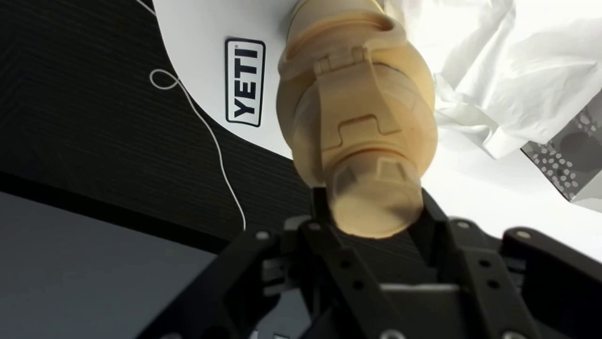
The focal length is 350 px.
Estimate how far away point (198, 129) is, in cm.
122.8
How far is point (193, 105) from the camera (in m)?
1.17
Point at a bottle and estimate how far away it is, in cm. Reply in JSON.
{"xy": [356, 99], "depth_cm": 14.8}
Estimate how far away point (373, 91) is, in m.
0.15
